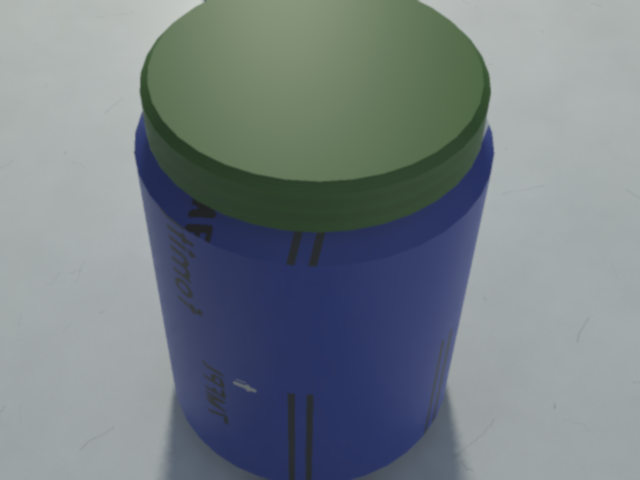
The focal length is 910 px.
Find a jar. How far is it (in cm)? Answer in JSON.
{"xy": [312, 223], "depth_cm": 19.1}
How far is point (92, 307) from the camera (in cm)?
31.7
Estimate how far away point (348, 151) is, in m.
0.191
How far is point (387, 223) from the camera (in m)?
0.198
